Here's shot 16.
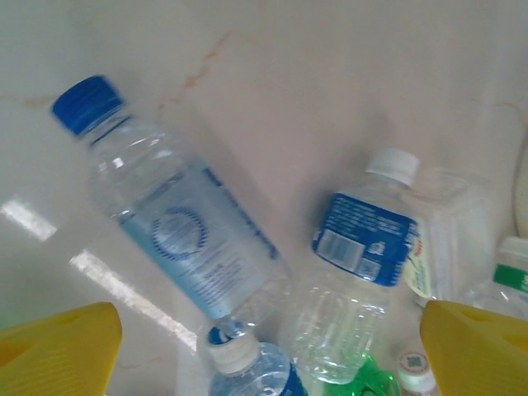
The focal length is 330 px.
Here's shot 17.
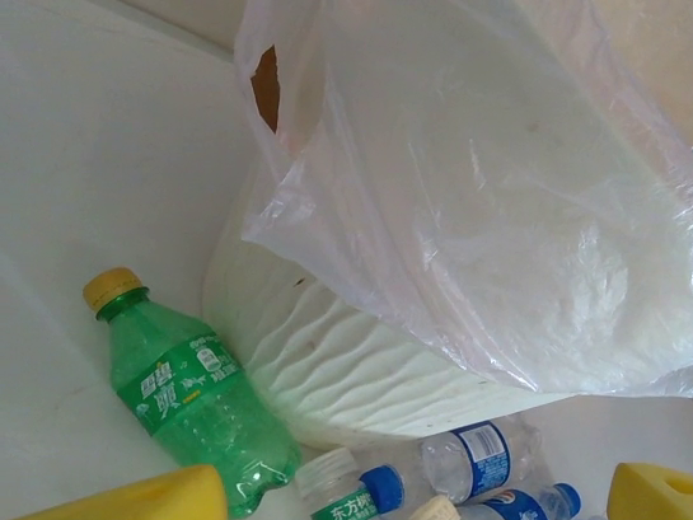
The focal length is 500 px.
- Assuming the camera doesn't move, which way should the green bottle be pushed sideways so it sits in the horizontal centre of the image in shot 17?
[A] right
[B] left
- [A] right
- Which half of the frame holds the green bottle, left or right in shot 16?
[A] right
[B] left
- [A] right
